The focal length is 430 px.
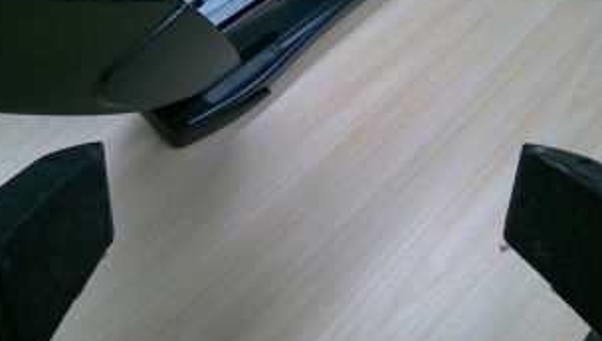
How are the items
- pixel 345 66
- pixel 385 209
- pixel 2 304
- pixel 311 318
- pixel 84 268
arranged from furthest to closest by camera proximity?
pixel 345 66 → pixel 385 209 → pixel 311 318 → pixel 84 268 → pixel 2 304

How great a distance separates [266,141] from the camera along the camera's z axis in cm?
19.4

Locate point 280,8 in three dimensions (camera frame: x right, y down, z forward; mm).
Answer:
(-9, -69, 183)

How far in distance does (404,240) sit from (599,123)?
0.131m

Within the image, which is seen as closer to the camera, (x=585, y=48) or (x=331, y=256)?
(x=331, y=256)

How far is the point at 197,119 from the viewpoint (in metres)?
0.178

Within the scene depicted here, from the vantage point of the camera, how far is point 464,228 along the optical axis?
7.81 inches

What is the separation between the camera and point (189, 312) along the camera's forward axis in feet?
0.543

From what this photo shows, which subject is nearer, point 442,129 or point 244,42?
point 244,42

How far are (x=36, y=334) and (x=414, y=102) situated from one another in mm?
188

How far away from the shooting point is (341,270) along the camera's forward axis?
0.597 feet

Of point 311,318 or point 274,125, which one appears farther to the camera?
point 274,125

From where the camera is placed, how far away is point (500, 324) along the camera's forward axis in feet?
0.615

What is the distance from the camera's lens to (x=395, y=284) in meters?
0.184

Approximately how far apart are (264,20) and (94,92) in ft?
0.298

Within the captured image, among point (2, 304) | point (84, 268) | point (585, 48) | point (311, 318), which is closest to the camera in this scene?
point (2, 304)

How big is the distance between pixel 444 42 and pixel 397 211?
0.099 m

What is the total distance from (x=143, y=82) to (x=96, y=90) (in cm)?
1.6

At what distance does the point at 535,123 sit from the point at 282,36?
0.137 m

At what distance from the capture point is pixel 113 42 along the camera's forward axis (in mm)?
98

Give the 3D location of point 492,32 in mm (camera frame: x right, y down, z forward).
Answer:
(105, -76, 239)

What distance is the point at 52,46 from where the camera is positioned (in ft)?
0.283

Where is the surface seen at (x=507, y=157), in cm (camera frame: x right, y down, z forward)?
(10.1, -0.6, 21.5)
